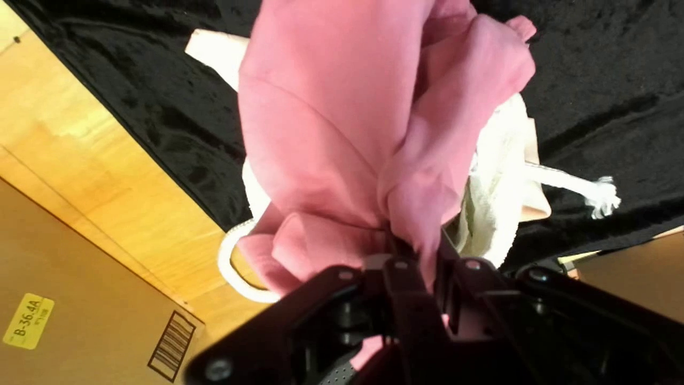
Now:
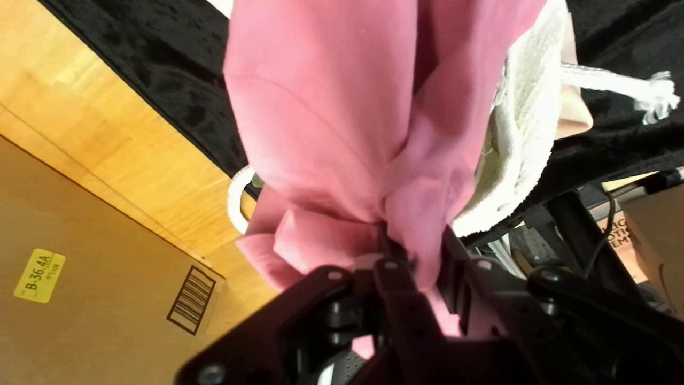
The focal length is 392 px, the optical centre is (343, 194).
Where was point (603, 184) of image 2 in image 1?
[558, 258]
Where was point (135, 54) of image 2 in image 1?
[150, 118]
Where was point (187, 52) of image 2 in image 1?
[199, 120]
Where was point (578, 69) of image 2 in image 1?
[539, 168]
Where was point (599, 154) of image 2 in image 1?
[555, 233]
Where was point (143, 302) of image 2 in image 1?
[125, 348]
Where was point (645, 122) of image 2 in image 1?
[594, 216]
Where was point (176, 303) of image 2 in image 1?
[157, 350]
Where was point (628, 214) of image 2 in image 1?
[580, 272]
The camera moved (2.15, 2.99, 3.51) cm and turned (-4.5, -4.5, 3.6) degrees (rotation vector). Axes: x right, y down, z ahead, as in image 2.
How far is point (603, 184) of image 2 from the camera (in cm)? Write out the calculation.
In image 1: (558, 258)
Lens distortion: small
With the camera's turn undone = (558, 258) rotated by (4.5, 4.5, -3.6) degrees = (601, 214)
Parallax in y = 214 - 184 = 30 px
Pixels from centre = 214 - 194 = 20 px
Depth = (focal length * move down - pixels from centre * move ahead) / parallax = (392 * 2.99 - 20 * 3.51) / 30 = (1172.08 - 70.2) / 30 = 1101.88 / 30 = 36.7 cm
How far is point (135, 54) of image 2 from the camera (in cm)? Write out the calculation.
In image 1: (150, 118)
Lens distortion: small
With the camera's turn undone = (150, 118) rotated by (4.5, 4.5, -3.6) degrees = (179, 100)
Parallax in y = 100 - 54 = 46 px
Pixels from centre = 100 - 194 = -94 px
Depth = (focal length * move down - pixels from centre * move ahead) / parallax = (392 * 2.99 - (-94) * 3.51) / 46 = (1172.08 - (-329.94)) / 46 = 1502.02 / 46 = 32.7 cm
